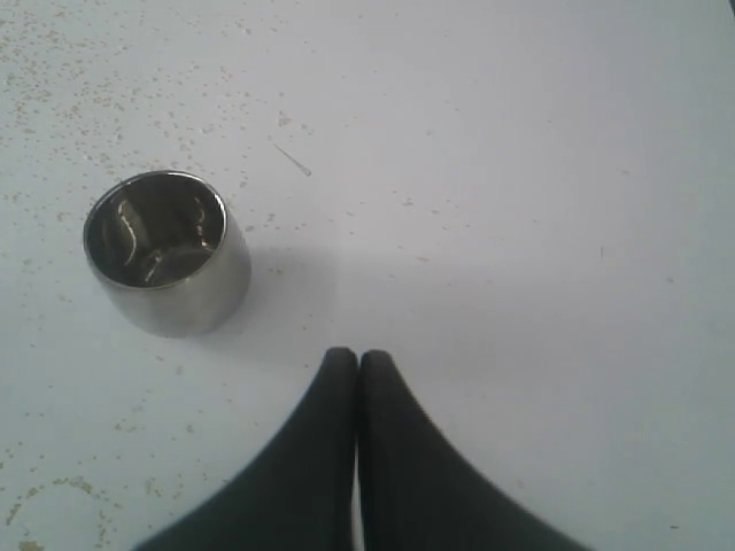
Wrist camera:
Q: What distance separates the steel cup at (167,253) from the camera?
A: 14.3 inches
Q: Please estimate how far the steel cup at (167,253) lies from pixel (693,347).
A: 13.1 inches
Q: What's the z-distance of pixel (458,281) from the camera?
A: 14.6 inches
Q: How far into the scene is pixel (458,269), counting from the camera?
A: 14.8 inches
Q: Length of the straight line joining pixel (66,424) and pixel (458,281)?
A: 9.8 inches
